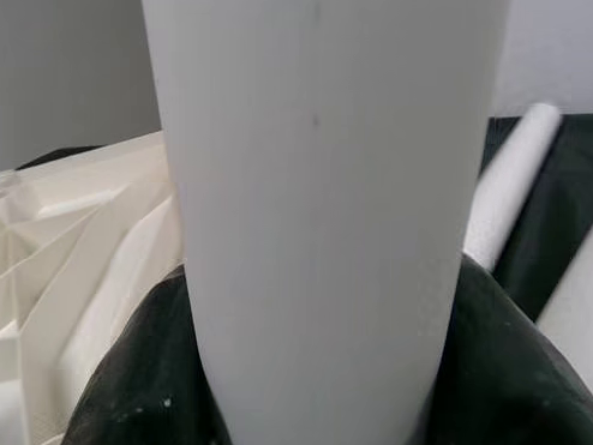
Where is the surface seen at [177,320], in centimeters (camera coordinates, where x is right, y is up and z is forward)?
(-1.6, -1.3, 6.3)

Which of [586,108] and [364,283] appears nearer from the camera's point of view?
[364,283]

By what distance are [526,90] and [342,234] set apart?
39.5cm

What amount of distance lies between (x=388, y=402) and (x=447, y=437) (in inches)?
0.41

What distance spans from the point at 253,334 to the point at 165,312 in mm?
17

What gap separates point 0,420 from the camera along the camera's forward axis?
0.879 feet

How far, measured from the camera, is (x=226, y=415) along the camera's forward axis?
0.062 meters

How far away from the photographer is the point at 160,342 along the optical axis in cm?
6.0

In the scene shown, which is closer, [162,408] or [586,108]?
[162,408]

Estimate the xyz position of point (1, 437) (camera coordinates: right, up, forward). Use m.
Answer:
(-0.166, -0.121, 0.259)

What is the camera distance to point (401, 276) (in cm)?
5.4

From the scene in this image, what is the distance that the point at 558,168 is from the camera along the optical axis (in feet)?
1.301

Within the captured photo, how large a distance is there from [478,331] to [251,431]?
3.1 centimetres

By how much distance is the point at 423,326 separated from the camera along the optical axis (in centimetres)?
5.7

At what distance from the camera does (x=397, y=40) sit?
0.052m

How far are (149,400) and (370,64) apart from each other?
4.4 cm

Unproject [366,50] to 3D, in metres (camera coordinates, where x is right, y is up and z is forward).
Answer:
(0.007, 0.018, 0.052)

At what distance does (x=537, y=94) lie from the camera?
0.389 m

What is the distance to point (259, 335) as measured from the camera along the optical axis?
0.178 feet

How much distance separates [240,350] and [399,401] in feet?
0.067

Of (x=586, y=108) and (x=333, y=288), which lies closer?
(x=333, y=288)
